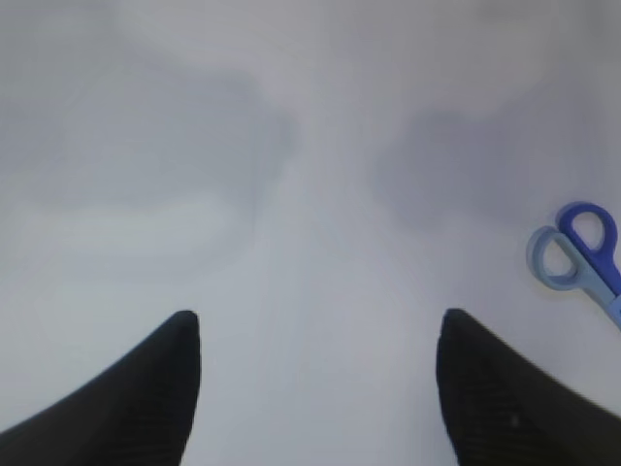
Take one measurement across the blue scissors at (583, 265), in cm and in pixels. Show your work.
Actual size ≈ 4.8 cm
Edge pixels: (529, 265), (614, 265)
Size in pixels = 614 - 529 = 85 px
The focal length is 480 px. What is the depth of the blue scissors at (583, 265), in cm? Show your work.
Depth = focal length · actual size / size in pixels = 480 · 4.8 / 85 = 27.1 cm
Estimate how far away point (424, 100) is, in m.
0.252
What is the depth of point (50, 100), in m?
0.234
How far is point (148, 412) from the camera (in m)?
0.087
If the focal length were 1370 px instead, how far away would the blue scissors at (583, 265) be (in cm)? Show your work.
Depth = focal length · actual size / size in pixels = 1370 · 4.8 / 85 = 77.4 cm
